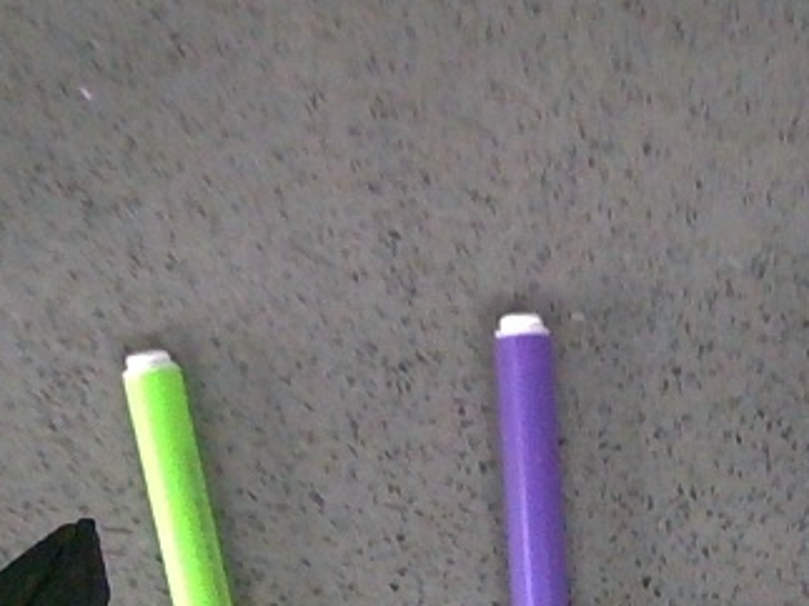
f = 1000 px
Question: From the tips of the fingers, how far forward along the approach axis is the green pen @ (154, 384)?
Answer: 15.4 cm

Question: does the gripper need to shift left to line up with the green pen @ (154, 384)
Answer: yes

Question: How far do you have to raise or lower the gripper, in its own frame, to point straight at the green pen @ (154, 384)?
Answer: down 7.4 cm

